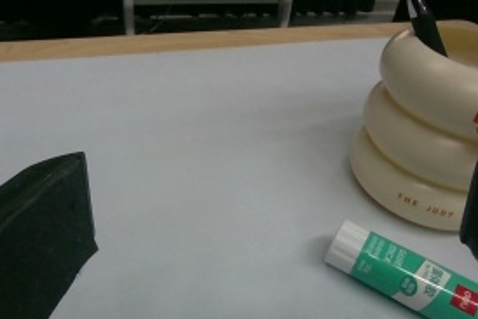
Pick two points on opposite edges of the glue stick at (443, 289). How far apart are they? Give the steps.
Real size ≈ 2.3 cm
Opposite edges: (429, 317), (453, 273)
Apparent size = √((453 - 429)² + (317 - 273)²) = 50 px
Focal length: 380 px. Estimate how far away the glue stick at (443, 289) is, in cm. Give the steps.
Distance = focal length × real size / apparent size = 380 × 2.3 / 50 = 17.5 cm
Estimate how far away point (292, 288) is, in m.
0.19
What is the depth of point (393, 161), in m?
0.22
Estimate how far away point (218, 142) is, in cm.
27.9
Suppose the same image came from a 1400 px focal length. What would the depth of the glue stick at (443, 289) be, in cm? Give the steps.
Distance = focal length × real size / apparent size = 1400 × 2.3 / 50 = 64.4 cm
